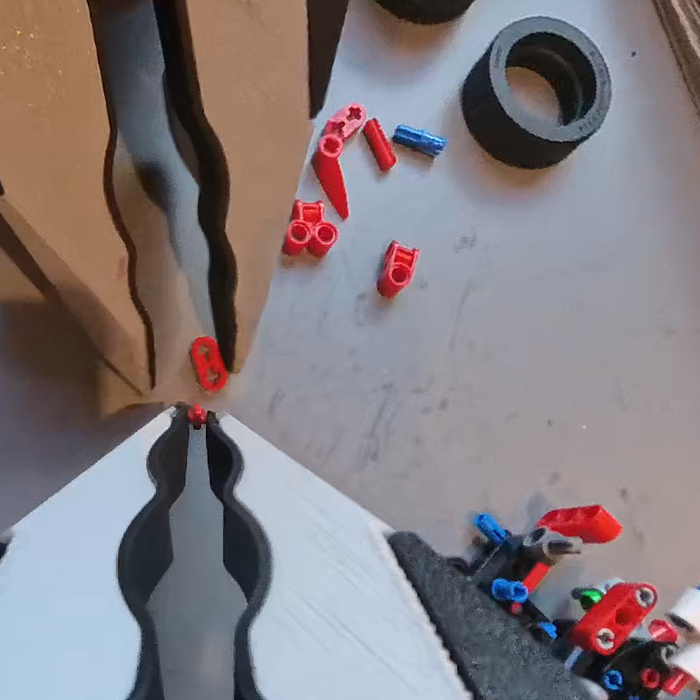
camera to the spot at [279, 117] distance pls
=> About 145 millimeters.
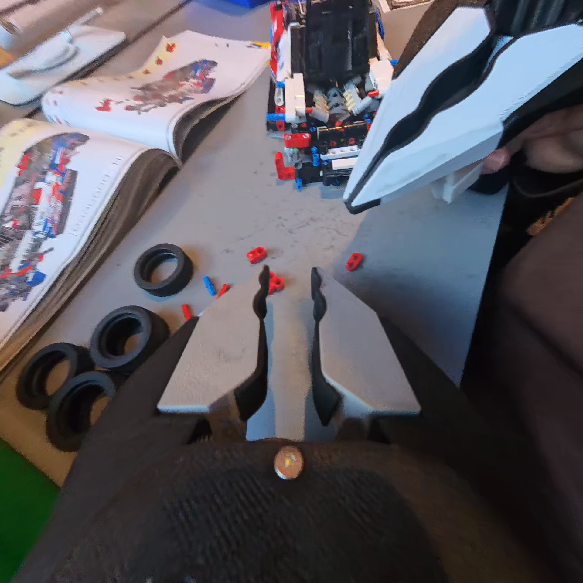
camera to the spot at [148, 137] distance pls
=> About 247 millimeters.
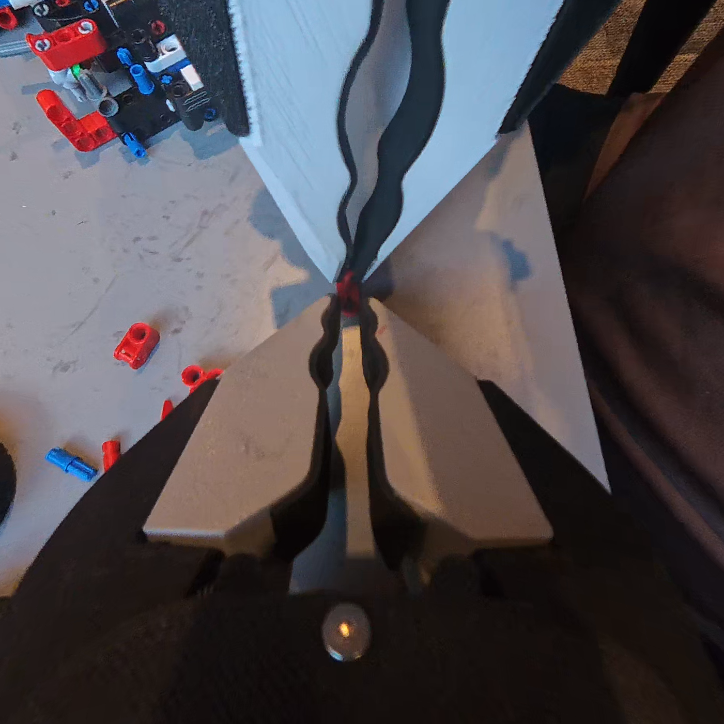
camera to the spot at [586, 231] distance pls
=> About 216 millimeters.
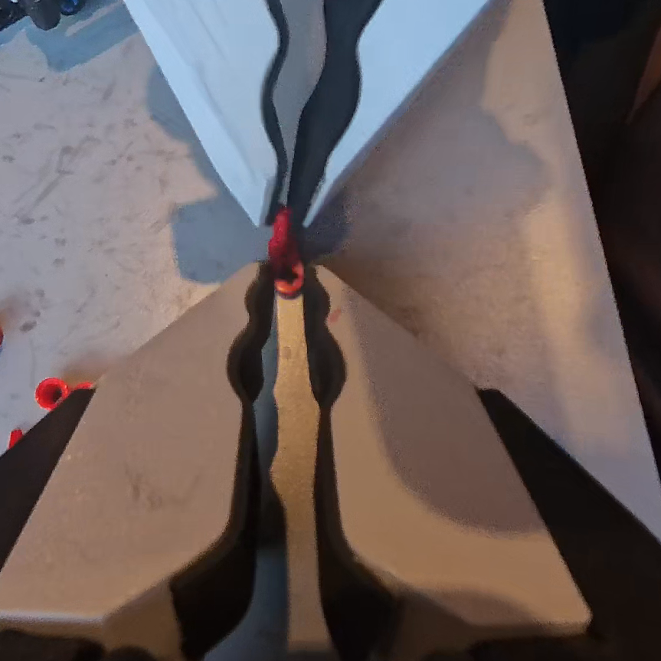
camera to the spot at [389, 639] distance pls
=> About 71 millimeters.
